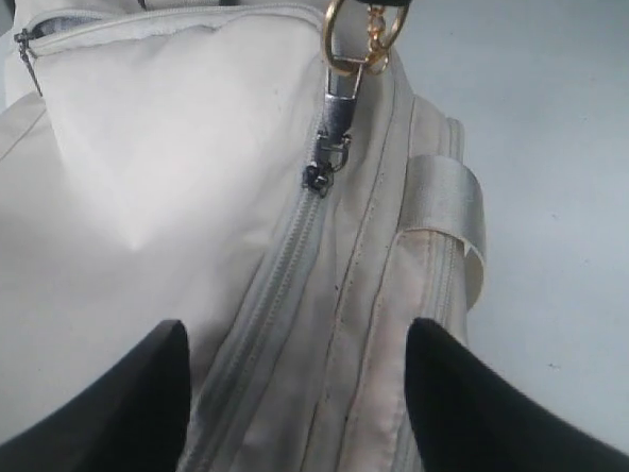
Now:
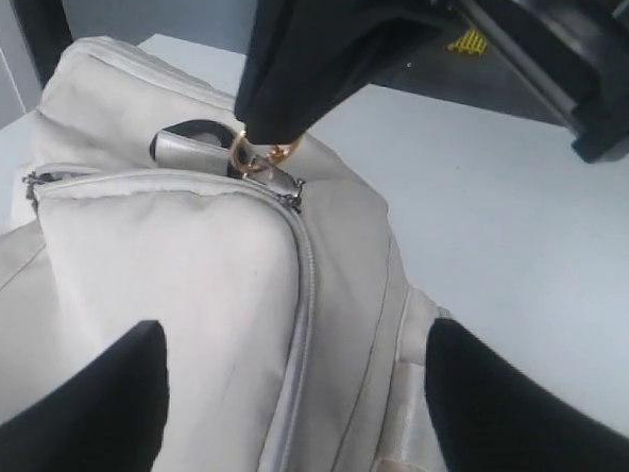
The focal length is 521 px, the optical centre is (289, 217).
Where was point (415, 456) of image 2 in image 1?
[436, 224]
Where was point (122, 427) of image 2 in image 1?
on the gripper
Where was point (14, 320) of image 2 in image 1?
[23, 182]
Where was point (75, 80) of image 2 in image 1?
out of view
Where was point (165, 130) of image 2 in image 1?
out of view
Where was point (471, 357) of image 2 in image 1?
on the gripper
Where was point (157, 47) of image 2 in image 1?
out of view
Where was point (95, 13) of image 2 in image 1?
out of view
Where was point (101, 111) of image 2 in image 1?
out of view
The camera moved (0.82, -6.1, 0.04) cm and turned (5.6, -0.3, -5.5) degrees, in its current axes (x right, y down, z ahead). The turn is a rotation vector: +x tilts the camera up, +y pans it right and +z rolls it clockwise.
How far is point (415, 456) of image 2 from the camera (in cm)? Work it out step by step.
In image 1: (436, 224)
Lens distortion: small
Without the rotation = (436, 224) rotated by (-5.6, 0.3, 5.5) degrees = (436, 290)
Disparity in y = 290 − 456 = -166 px
Pixels from centre = 290 − 217 = 73 px
Depth = (focal length × move down − pixels from centre × move ahead) ÷ disparity = (521 × (-6.1) − 73 × 0.04) ÷ (-166) = (-3178.1 − 2.92) ÷ (-166) = -3181.02 ÷ (-166) = 19.2 cm
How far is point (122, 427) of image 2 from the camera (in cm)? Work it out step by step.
In image 1: it moves with the camera, so can't triangulate
Depth by eye ≈ 9.1 cm
